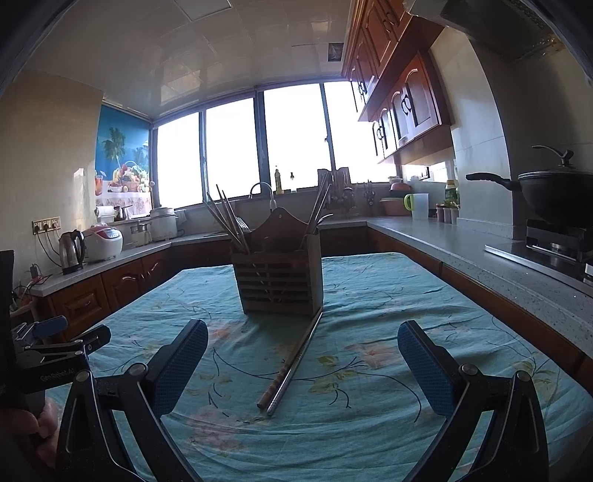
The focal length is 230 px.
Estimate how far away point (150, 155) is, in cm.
206.9
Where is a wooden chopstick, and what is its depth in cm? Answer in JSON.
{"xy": [266, 397], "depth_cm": 19.8}
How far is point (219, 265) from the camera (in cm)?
155.3
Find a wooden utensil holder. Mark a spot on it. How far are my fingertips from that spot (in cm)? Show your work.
Where the fingertips would meet: pixel (303, 317), depth ≈ 12.9 cm
Wooden utensil holder: pixel (274, 281), depth ≈ 38.1 cm
Ahead = object depth - fingertip depth = 38.1 - 12.9 = 25.2 cm
Right of the fingertips ≈ -4.6 cm
Down from the fingertips ≈ 1.0 cm
Straight-line distance = √(ahead² + right² + down²) = √(25.2² + (-4.6)² + 1.0²) = 25.6 cm
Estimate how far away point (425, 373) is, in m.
0.07
